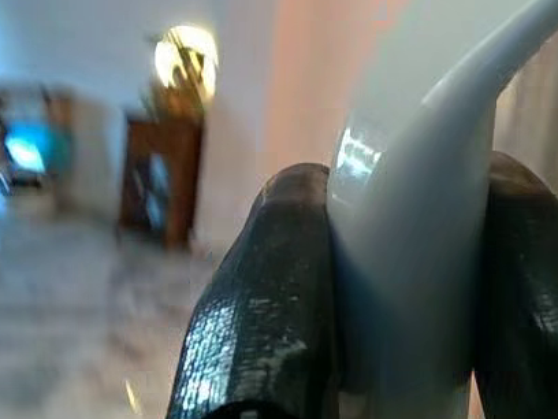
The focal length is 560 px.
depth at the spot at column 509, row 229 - 0.067 m.
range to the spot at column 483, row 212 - 0.067 m.
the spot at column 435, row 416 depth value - 0.082 m.
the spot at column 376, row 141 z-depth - 0.065 m.
